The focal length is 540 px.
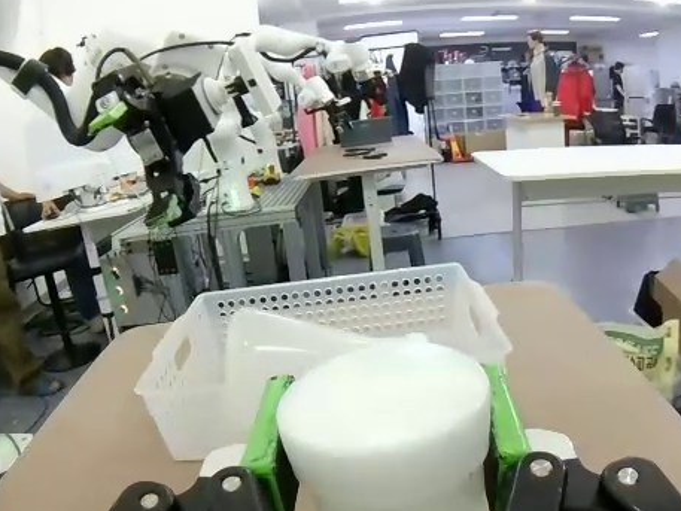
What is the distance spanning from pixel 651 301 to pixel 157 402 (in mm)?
1968

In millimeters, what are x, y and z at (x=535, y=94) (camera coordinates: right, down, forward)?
(2113, -1789, 5495)

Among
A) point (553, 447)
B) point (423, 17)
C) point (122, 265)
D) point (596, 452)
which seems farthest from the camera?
point (423, 17)

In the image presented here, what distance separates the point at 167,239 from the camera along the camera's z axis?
7.461ft

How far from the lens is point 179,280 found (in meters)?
2.369

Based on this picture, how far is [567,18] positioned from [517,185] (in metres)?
5.109

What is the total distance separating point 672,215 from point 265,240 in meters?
3.407

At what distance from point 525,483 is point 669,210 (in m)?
4.896

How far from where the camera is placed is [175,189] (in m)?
0.459

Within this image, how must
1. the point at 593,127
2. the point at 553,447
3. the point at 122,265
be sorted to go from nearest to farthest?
1. the point at 553,447
2. the point at 122,265
3. the point at 593,127

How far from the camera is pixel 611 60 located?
18.204ft

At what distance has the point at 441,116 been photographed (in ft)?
19.047

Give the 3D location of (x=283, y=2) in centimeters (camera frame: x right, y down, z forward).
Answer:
(-63.1, -268.4, 530.1)

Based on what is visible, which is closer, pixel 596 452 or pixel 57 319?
pixel 596 452

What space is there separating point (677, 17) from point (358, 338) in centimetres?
692.1

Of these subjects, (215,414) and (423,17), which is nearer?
(215,414)

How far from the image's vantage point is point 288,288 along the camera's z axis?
57.4 cm

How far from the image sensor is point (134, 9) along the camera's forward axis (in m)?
3.864

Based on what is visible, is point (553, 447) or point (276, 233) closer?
point (553, 447)

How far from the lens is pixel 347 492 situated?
4.31 inches

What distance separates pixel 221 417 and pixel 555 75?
20.469 feet

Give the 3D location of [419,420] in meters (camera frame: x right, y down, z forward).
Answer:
(0.017, 0.036, 0.112)

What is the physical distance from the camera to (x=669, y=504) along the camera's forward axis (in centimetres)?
7.9
